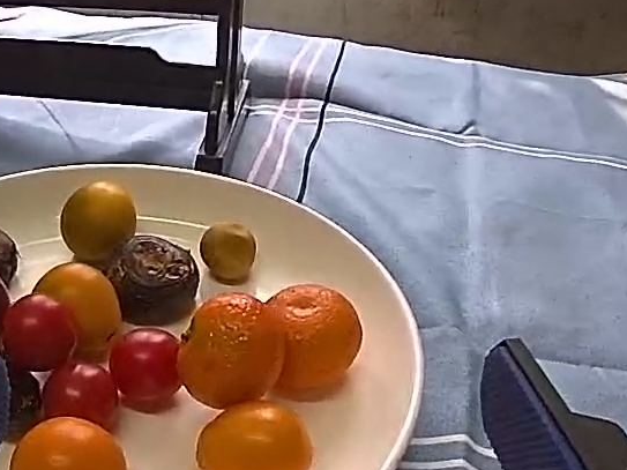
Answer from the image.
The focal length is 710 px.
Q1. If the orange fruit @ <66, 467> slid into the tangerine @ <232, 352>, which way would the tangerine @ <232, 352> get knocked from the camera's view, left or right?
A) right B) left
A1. A)

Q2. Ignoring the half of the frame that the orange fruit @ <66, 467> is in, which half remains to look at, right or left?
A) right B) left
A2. A)

